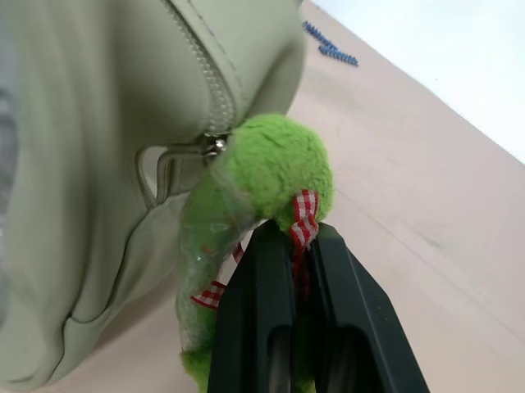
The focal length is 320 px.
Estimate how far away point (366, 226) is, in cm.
26.3
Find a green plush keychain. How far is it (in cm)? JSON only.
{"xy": [274, 159], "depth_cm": 7.2}
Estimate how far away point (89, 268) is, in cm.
9.4
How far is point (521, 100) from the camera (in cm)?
50.7
